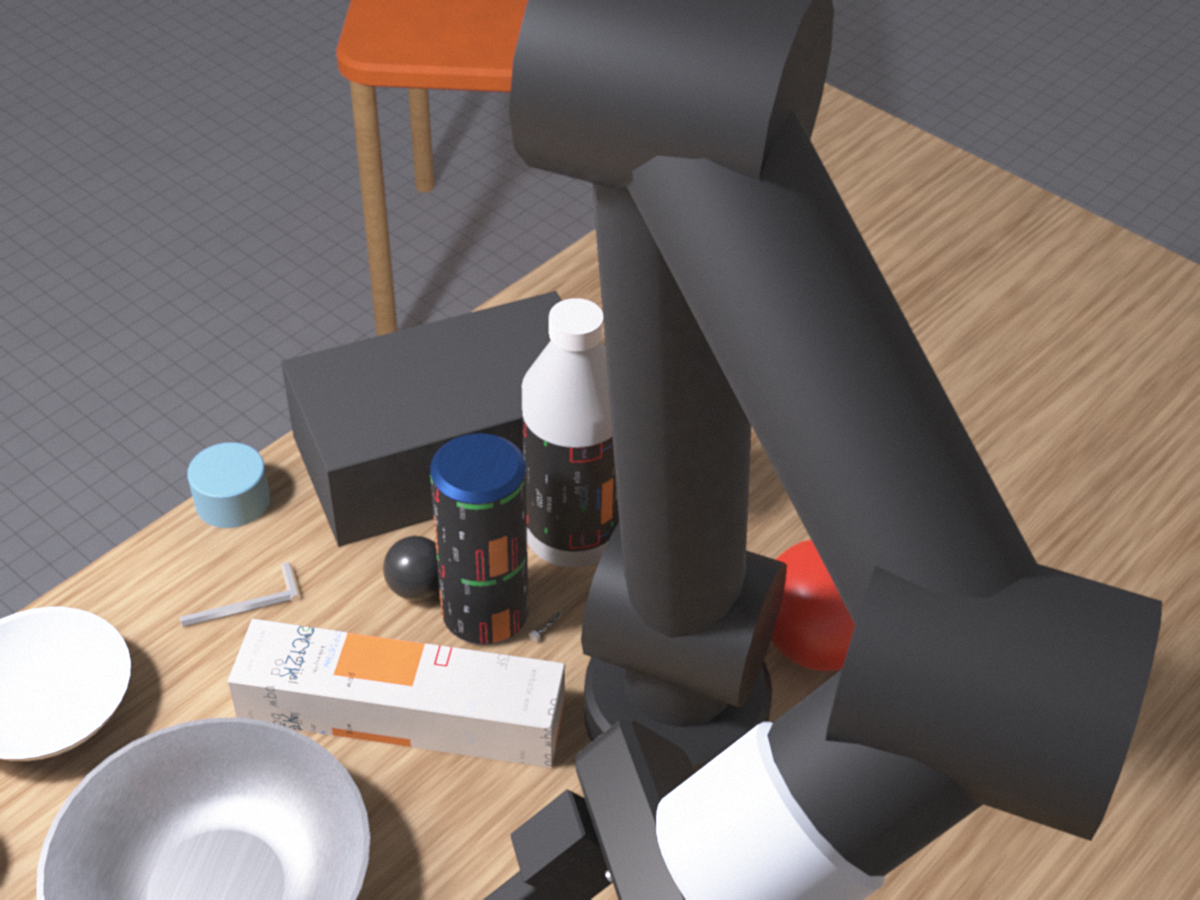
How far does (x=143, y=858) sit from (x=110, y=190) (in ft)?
5.565

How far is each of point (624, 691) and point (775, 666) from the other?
108 mm

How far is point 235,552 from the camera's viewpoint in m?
1.029

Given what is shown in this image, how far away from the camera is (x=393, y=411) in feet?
3.343

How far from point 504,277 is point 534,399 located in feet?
4.414

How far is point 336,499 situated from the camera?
100.2 centimetres

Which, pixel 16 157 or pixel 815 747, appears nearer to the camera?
pixel 815 747

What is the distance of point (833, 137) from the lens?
4.452 ft

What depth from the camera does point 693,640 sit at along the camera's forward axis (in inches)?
32.89

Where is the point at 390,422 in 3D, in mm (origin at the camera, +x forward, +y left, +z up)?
(1012, 130, 17)

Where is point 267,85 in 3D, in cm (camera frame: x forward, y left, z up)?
(258.6, 52.7, 57.8)

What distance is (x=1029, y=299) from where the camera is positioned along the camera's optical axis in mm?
1216

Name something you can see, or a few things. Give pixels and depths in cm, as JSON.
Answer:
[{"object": "box", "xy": [408, 409], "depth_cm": 102.0}]

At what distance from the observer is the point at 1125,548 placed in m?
1.046

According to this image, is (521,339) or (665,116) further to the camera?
(521,339)

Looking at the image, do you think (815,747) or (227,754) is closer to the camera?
(815,747)

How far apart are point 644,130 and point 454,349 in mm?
543

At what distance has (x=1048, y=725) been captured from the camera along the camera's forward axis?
49.5 cm
